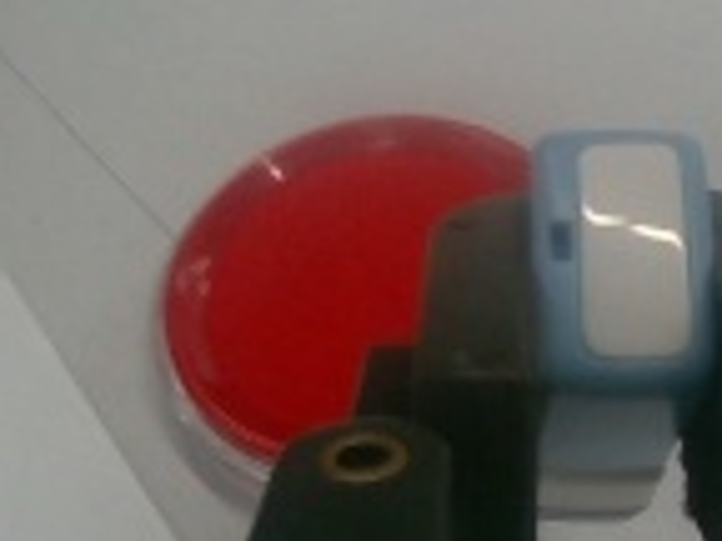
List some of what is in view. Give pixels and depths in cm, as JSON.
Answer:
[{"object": "red dish", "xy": [313, 283], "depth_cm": 19.7}]

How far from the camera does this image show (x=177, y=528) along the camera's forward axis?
7.36 inches

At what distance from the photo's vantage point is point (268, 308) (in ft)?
0.639

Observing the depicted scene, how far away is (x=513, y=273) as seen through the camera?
0.090m

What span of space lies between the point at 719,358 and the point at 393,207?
0.123 metres

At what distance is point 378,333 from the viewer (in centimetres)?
18.8

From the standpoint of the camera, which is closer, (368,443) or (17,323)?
(368,443)

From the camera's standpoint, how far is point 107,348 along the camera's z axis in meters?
0.212

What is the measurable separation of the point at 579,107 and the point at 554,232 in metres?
0.144

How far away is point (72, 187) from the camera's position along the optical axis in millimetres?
239

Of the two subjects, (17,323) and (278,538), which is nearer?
(278,538)

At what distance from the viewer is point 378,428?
0.075 m

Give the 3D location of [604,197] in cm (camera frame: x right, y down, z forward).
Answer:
(2.1, -0.6, 9.0)

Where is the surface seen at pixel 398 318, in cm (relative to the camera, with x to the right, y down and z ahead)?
(0.7, 0.8, 18.9)

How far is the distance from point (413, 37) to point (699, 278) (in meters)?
0.172

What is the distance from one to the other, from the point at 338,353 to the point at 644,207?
0.339 ft

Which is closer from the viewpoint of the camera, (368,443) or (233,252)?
(368,443)

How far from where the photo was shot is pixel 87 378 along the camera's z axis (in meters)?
0.209
